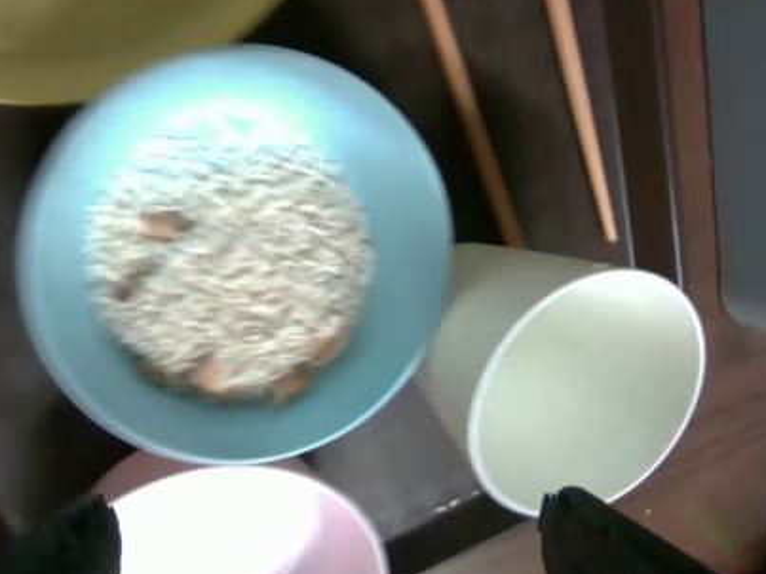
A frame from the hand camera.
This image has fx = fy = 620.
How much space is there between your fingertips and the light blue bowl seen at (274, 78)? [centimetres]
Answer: 12.2 centimetres
